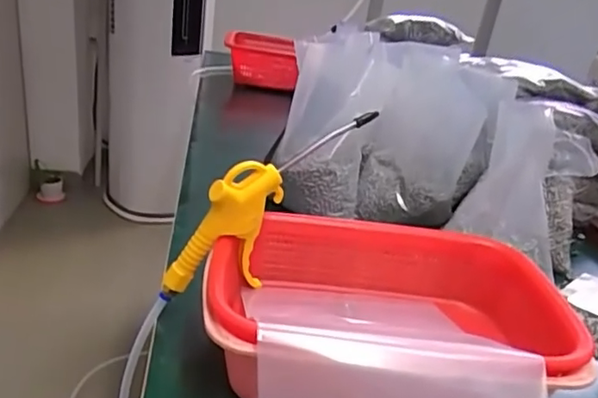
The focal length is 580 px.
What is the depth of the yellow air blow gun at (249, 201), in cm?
51.9
